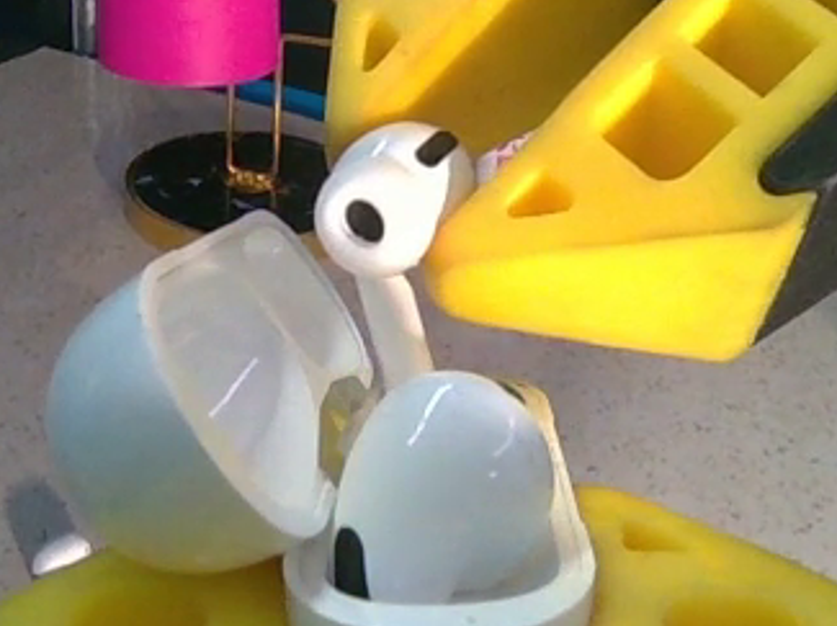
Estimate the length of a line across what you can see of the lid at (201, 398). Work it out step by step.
Actual span ≈ 2.0 cm
Opposite edges: (139, 274), (278, 552)
Span in the image = √((278 - 139)² + (552 - 274)²) = 311 px
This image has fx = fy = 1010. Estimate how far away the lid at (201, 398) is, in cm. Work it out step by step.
Depth = focal length × actual span / span in the image = 1010 × 2.0 / 311 = 6.5 cm
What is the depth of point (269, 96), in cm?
83.3
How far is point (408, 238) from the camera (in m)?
0.099
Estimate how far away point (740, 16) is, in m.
0.101
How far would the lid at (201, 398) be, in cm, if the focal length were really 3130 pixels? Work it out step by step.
Depth = focal length × actual span / span in the image = 3130 × 2.0 / 311 = 20.1 cm
